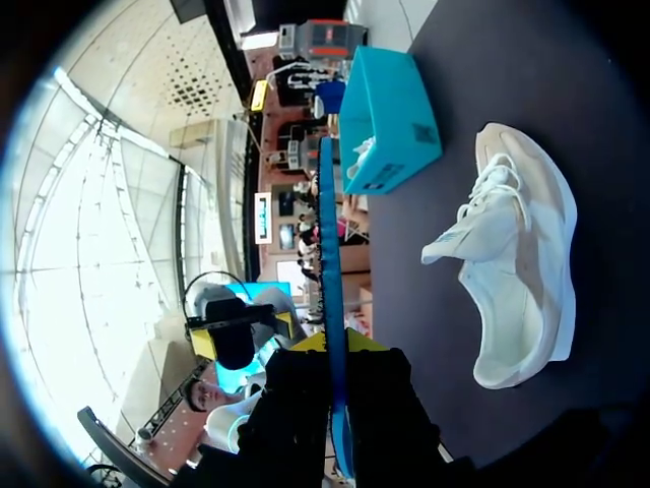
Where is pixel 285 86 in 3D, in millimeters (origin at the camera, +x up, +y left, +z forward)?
(4556, 1489, 4579)

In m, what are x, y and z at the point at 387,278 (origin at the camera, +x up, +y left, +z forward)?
(-0.098, -0.169, 0.733)

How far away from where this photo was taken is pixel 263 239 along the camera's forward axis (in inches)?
266.18

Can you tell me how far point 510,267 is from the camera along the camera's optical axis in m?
0.12

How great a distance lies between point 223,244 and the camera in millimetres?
5835

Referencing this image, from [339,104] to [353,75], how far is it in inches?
122.43

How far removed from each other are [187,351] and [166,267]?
2.50m

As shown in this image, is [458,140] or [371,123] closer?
[458,140]

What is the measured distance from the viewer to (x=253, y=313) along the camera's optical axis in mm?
280

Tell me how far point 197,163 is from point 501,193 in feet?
23.45

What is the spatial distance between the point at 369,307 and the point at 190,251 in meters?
5.99

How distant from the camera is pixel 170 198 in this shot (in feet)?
15.69

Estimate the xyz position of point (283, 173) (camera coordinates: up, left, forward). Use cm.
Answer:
(256.7, 185.2, 669.4)

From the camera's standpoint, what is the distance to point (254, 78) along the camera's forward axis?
448.4cm

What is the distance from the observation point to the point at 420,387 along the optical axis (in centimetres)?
46.3

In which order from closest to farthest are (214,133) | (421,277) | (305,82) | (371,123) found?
(421,277)
(371,123)
(305,82)
(214,133)

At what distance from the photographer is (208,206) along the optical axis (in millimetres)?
5541

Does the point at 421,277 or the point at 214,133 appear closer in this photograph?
the point at 421,277

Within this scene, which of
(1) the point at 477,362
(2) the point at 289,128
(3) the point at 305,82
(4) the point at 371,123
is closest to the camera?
(1) the point at 477,362

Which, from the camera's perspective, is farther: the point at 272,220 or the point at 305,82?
the point at 272,220

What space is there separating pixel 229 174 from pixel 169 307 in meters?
4.34

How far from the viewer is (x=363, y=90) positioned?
0.51 metres

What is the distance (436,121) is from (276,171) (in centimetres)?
714.7
